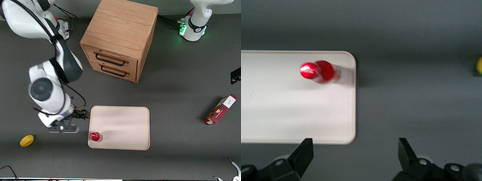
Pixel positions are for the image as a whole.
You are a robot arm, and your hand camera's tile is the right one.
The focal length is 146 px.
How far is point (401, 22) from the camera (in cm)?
40.8
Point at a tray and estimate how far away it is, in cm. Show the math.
Position in the image: (286, 113)
Opposite edges: (297, 142), (298, 50)
Size in pixels = sqrt((298 - 297)**2 + (142 - 50)**2) = 92 px
Real size ~ 26.9 cm
Distance from the camera = focal length * real size / size in pixels = 146 * 26.9 / 92 = 42.7 cm
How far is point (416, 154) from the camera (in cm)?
43.9
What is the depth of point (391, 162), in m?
0.440
